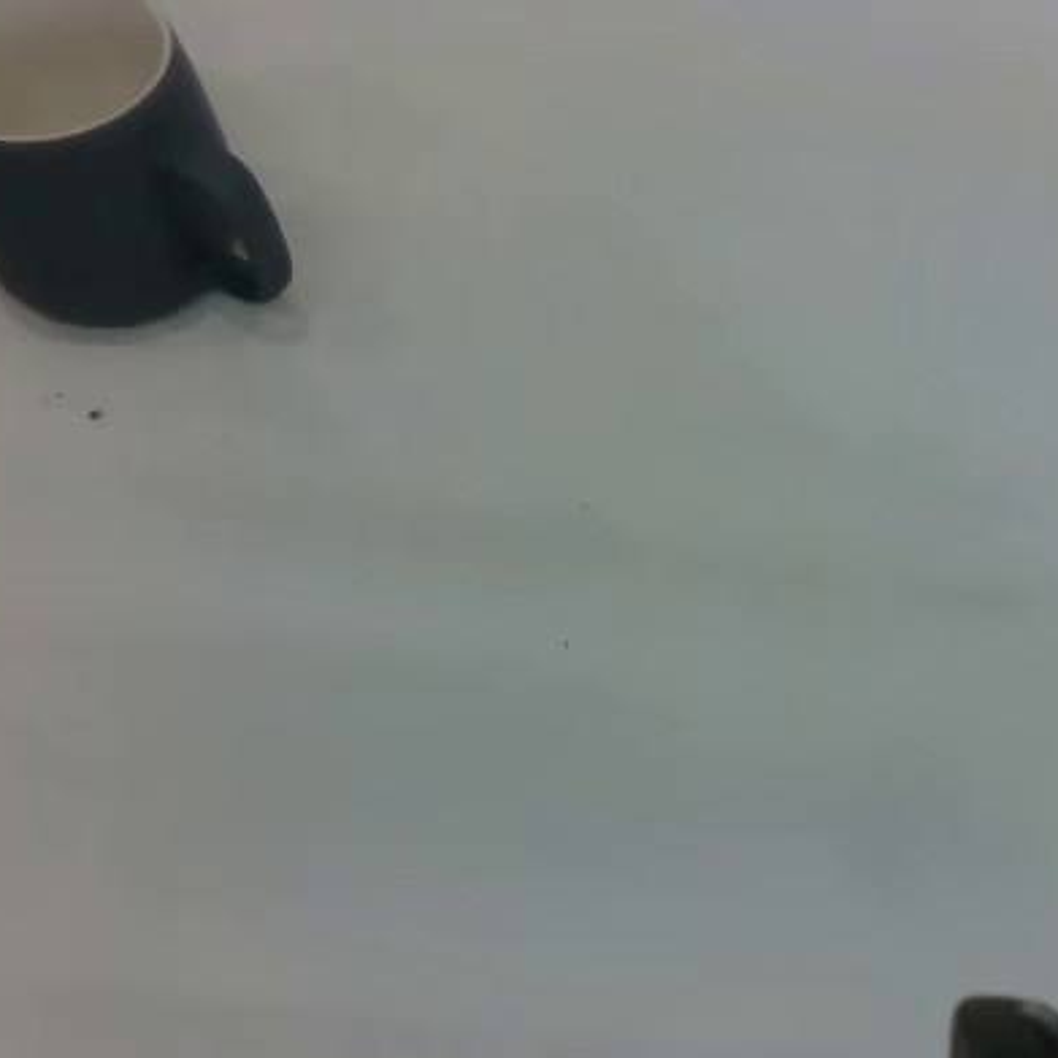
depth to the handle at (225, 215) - 54.3 cm
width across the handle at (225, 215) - 2.8 cm
